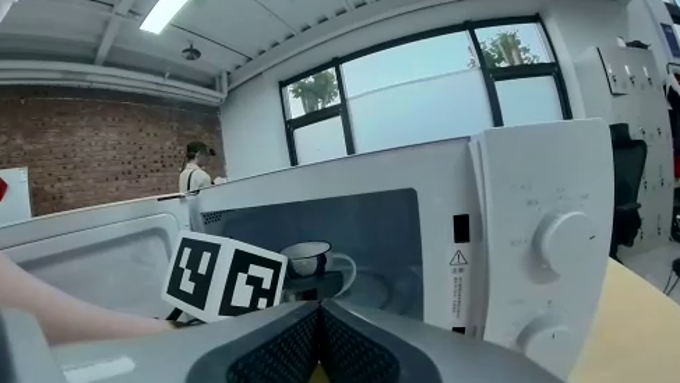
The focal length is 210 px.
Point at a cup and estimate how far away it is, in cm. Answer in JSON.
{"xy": [305, 263], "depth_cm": 27.3}
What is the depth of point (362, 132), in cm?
258.3
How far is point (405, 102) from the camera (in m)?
2.282
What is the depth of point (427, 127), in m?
2.216
